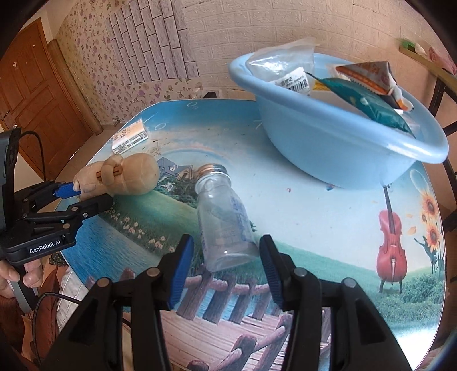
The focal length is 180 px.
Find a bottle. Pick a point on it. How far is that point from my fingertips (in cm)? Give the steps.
Where the fingertips would meet: pixel (228, 240), depth ≈ 12.9 cm
Bottle: pixel (229, 245), depth ≈ 10.4 cm
Forward = object depth - fingertip depth = 10.4 - 12.9 = -2.5 cm
Right of the fingertips ≈ 0.0 cm
Down from the fingertips ≈ -0.4 cm
Total distance = sqrt(forward^2 + right^2 + down^2) = sqrt((-2.5)^2 + 0.0^2 + (-0.4)^2) = 2.5 cm
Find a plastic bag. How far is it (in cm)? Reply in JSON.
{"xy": [283, 66], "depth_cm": 10.0}
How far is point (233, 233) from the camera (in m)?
0.11
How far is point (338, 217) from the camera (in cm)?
13.4
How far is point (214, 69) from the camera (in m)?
0.68
